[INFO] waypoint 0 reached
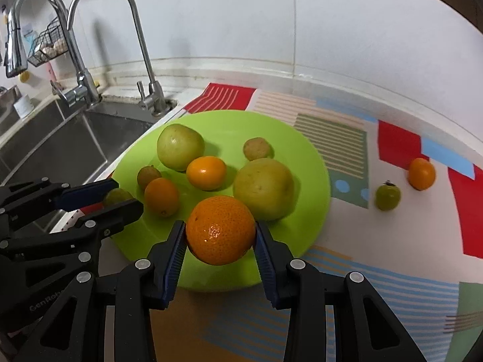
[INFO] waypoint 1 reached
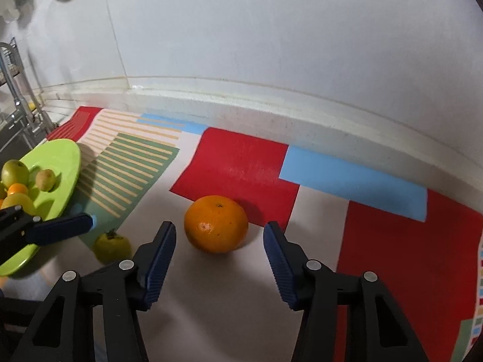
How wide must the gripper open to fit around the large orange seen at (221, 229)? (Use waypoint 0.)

Looks like 3.7 cm.

